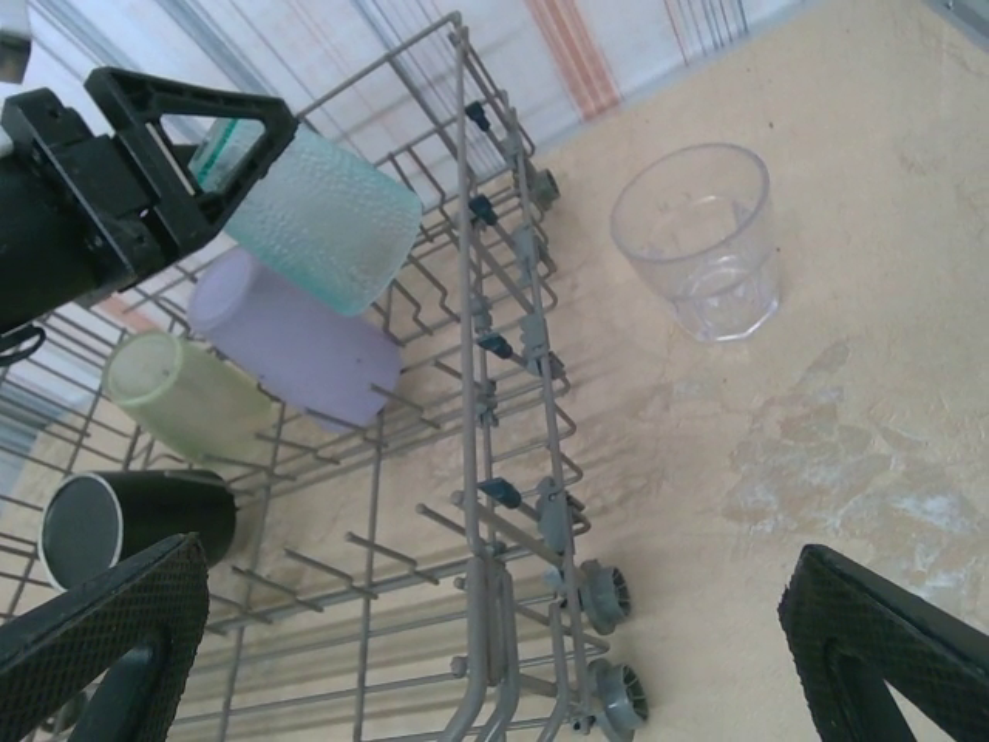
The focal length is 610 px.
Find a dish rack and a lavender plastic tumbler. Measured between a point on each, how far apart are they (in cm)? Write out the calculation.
Dish rack: at (320, 591), depth: about 43.0 cm
Lavender plastic tumbler: at (317, 359), depth: about 39.0 cm
Gap across the image: about 16.4 cm
Depth gap = 43.0 - 39.0 = 4.0 cm
Straight-line distance = sqrt(gap across the image^2 + depth gap^2) = sqrt(16.4^2 + 4.0^2) = 16.9 cm
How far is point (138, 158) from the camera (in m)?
0.215
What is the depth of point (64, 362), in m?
0.824
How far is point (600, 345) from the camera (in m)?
0.418
